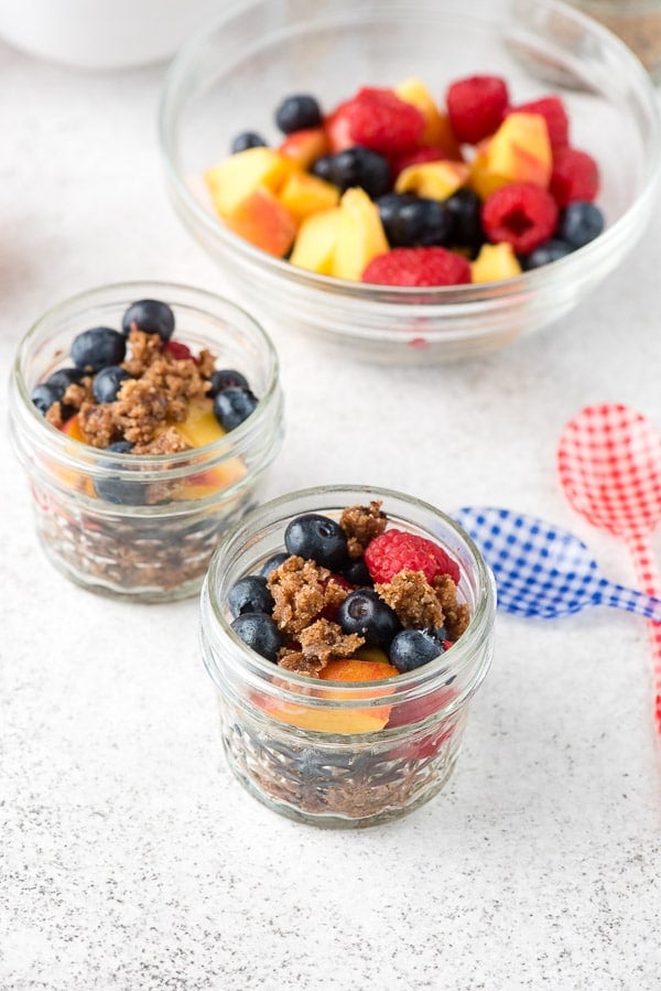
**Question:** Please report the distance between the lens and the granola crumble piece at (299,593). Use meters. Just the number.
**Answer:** 0.442

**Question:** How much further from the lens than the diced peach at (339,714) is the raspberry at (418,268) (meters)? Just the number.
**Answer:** 0.119

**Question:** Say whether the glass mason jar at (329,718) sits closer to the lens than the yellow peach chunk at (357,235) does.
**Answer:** Yes

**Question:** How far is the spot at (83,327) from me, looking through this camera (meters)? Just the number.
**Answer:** 0.525

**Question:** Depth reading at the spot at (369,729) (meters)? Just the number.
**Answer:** 0.429

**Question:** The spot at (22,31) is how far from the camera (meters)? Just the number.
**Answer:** 0.649

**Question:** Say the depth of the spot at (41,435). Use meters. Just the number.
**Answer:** 0.485

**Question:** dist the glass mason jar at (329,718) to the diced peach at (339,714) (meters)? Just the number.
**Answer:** 0.003

